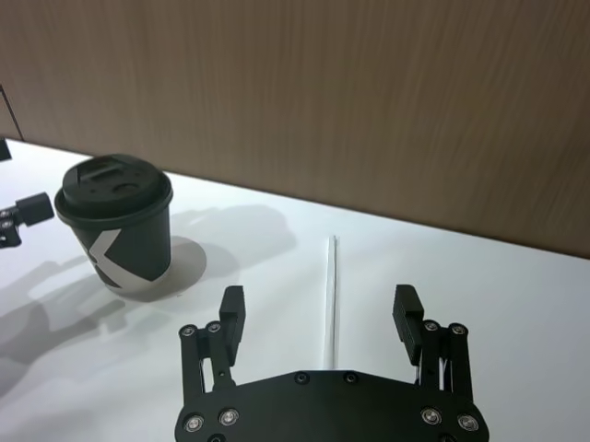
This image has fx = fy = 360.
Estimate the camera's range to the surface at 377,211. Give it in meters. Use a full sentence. The z-distance from the camera to the surface at 377,211 is 0.455 m.
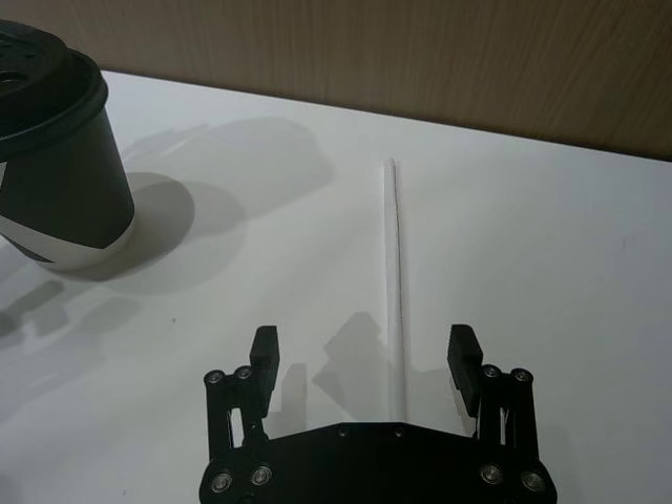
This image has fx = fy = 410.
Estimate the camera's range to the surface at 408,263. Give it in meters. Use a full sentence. The z-distance from the camera to the surface at 408,263 is 0.248 m.
